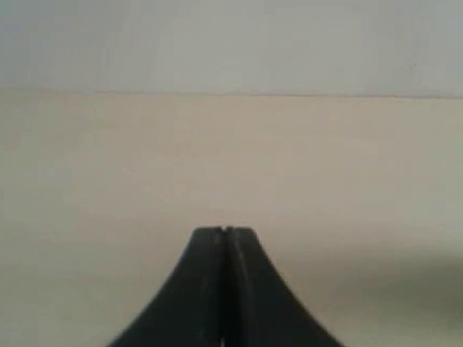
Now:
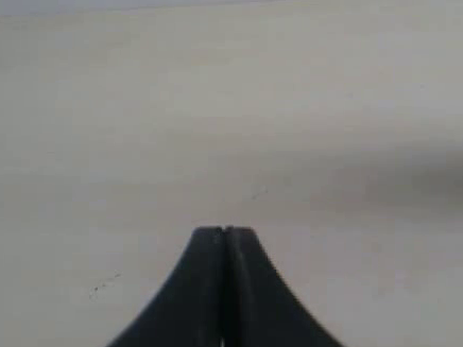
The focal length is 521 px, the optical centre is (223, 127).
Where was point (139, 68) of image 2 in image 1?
[110, 154]
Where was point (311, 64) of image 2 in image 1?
[271, 161]
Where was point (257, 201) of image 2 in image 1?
hidden
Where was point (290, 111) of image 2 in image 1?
[249, 208]
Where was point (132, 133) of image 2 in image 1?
[98, 221]
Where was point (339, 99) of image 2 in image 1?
[294, 198]
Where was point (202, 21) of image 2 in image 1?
[173, 110]
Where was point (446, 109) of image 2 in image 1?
[389, 216]
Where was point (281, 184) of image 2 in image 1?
hidden
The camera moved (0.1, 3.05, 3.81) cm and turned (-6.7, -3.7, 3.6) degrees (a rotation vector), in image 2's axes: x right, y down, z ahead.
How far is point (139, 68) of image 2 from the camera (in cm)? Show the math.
In image 1: (110, 154)
Lens distortion: small
Without the rotation = (110, 154) rotated by (6.7, 3.7, -3.6) degrees = (145, 99)
Disparity in y = 99 - 68 = 31 px
Pixels from centre = 99 - 127 = -28 px
Depth = (focal length * move down - pixels from centre * move ahead) / disparity = (521 * 3.05 - (-28) * 3.81) / 31 = (1589.05 - (-106.68)) / 31 = 1695.73 / 31 = 54.7 cm
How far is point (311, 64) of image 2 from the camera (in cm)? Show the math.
In image 1: (271, 161)
Lens distortion: small
Without the rotation = (271, 161) rotated by (6.7, 3.7, -3.6) degrees = (305, 96)
Disparity in y = 96 - 64 = 32 px
Pixels from centre = 96 - 127 = -31 px
Depth = (focal length * move down - pixels from centre * move ahead) / disparity = (521 * 3.05 - (-31) * 3.81) / 32 = (1589.05 - (-118.11)) / 32 = 1707.16 / 32 = 53.3 cm
